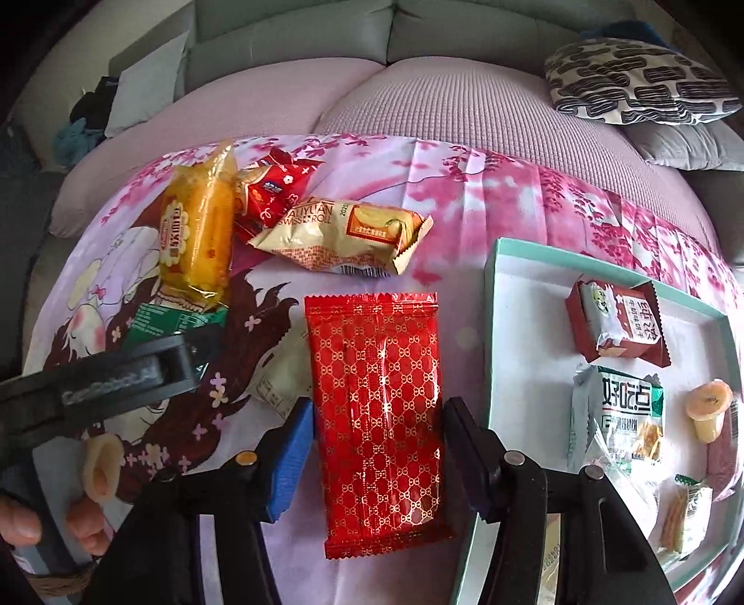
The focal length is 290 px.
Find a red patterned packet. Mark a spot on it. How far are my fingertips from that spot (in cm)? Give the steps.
Where the fingertips would meet: at (379, 406), depth ~ 12.9 cm
Red patterned packet: at (373, 345), depth ~ 11.5 cm
Forward = object depth - fingertip depth = 11.5 - 12.9 = -1.4 cm
Right of the fingertips ~ -0.3 cm
Down from the fingertips ~ -2.9 cm
Total distance = sqrt(forward**2 + right**2 + down**2) = sqrt((-1.4)**2 + (-0.3)**2 + (-2.9)**2) = 3.2 cm
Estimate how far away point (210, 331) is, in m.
0.13
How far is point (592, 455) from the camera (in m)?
0.10
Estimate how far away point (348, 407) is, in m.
0.11
